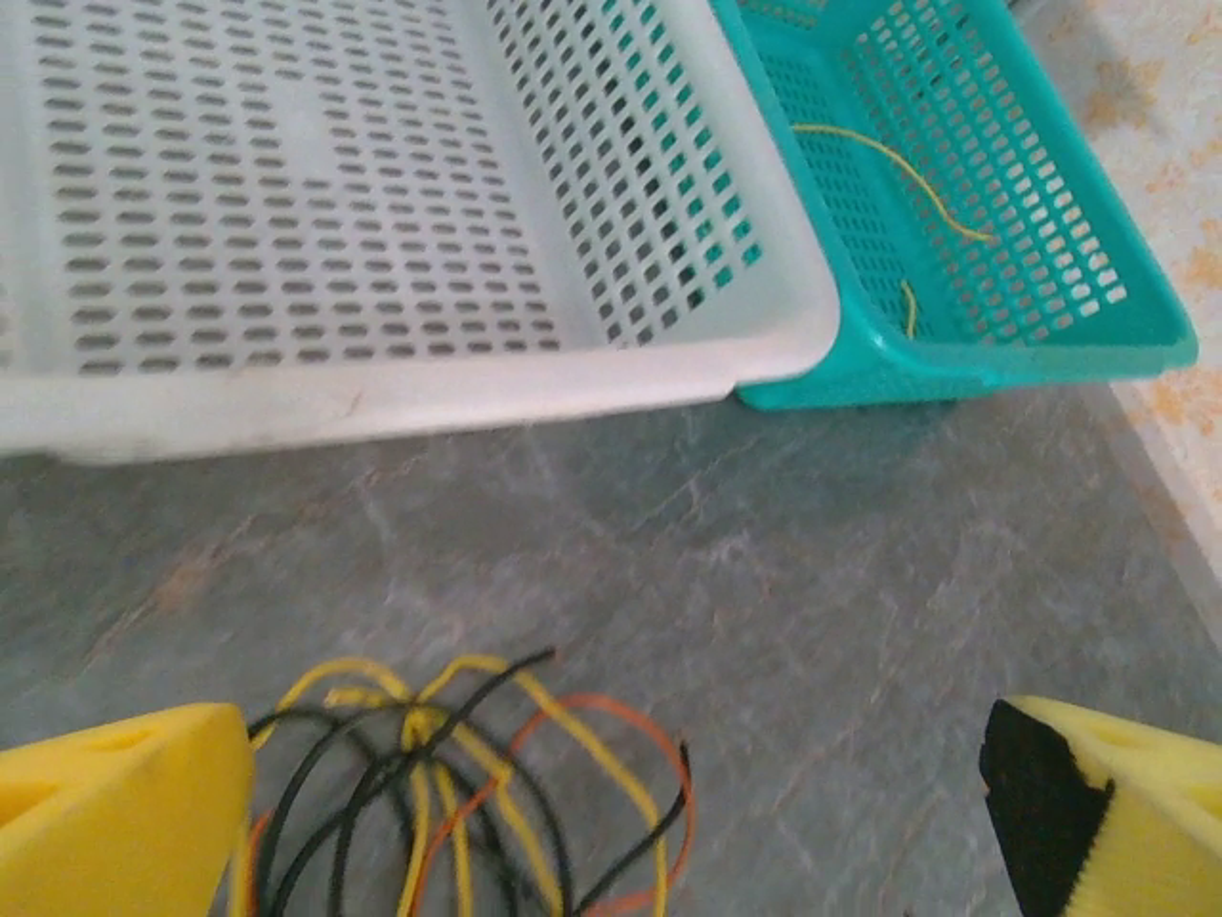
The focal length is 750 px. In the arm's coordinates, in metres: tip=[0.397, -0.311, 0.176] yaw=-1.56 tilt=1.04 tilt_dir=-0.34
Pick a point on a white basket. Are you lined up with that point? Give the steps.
White basket: pixel (298, 220)
Going straight down, the gripper lands at: (353, 806)
Gap right in the image ≈ -0.051 m
Gap up in the image ≈ 0.200 m
Image right, in the arm's axes = (cos(yaw), sin(yaw)) = (cos(-1.56), sin(-1.56)) = (0.011, -1.000)
Image up, in the arm's axes = (-sin(yaw), cos(yaw)) = (1.000, 0.011)
Move = gap right × image right + gap up × image up = -0.051 × (0.011, -1.000) + 0.200 × (1.000, 0.011) = (0.199, 0.053) m
Goal = tip + move = (0.397, -0.311) + (0.199, 0.053) = (0.596, -0.258) m
Distance to move = √(0.199² + 0.053²) = 0.206 m
Lined up (within 0.02 m)? 0.206 ≥ 0.02, so no
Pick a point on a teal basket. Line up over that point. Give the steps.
Teal basket: pixel (1062, 300)
Going straight down, the gripper lands at: (353, 806)
Gap right in the image ≈ 0.337 m
Gap up in the image ≈ 0.264 m
Image right, in the arm's axes = (cos(yaw), sin(yaw)) = (cos(-1.56), sin(-1.56)) = (0.011, -1.000)
Image up, in the arm's axes = (-sin(yaw), cos(yaw)) = (1.000, 0.011)
Move = gap right × image right + gap up × image up = 0.337 × (0.011, -1.000) + 0.264 × (1.000, 0.011) = (0.268, -0.334) m
Goal = tip + move = (0.397, -0.311) + (0.268, -0.334) = (0.665, -0.645) m
Distance to move = √(0.268² + (-0.334)²) = 0.428 m
Lined up before moving (within 0.02 m)? 0.428 ≥ 0.02, so no
